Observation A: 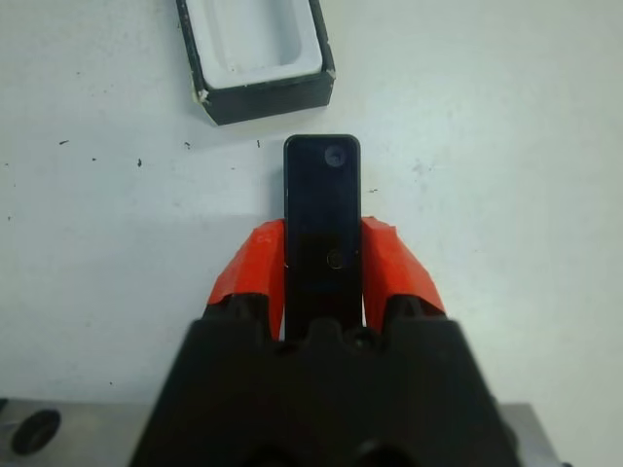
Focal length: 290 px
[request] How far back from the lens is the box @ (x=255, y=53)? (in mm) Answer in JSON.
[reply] {"answer_mm": 116}
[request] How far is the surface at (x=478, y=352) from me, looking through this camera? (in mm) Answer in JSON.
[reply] {"answer_mm": 126}
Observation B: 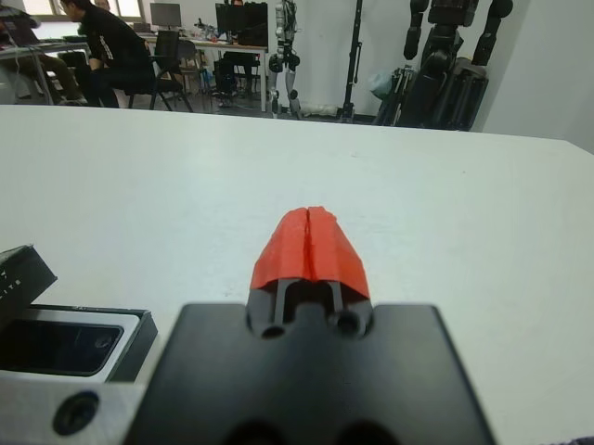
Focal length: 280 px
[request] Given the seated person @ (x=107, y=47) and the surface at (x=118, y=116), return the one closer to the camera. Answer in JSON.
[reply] {"answer": "surface at (x=118, y=116)"}
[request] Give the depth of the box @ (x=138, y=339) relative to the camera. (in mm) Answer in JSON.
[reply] {"answer_mm": 148}
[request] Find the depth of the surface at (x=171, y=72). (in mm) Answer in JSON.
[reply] {"answer_mm": 2369}
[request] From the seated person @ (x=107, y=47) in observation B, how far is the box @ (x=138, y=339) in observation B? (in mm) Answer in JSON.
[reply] {"answer_mm": 2709}
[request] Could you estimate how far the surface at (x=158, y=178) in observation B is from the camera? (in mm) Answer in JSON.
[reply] {"answer_mm": 348}
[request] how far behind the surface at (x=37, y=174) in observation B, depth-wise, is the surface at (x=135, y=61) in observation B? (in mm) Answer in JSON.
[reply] {"answer_mm": 1749}
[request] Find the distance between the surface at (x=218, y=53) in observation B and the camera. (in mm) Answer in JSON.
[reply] {"answer_mm": 3271}
